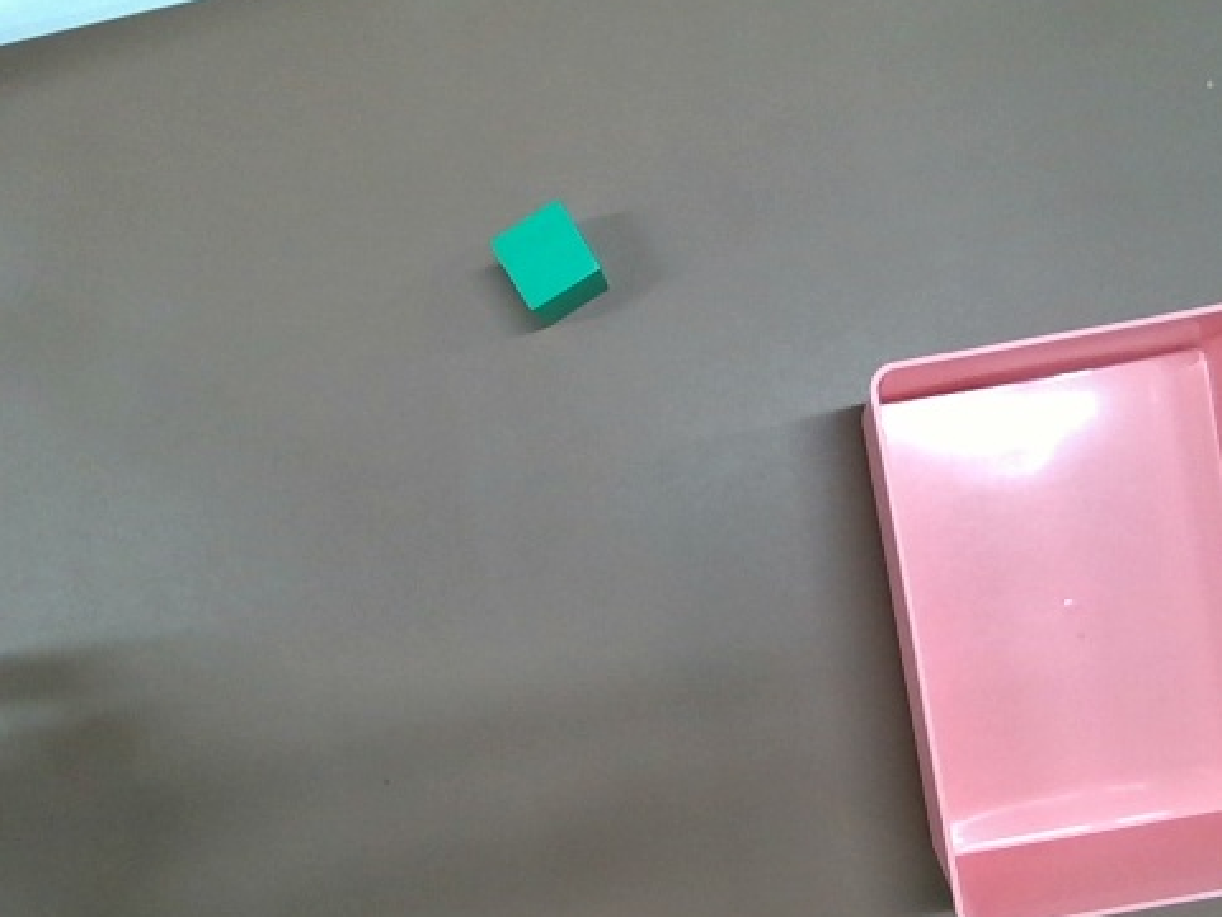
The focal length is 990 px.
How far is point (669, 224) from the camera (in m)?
0.620
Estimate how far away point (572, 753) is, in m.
0.644
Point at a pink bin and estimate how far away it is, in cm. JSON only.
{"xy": [1121, 626], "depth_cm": 62.9}
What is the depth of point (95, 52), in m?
0.622
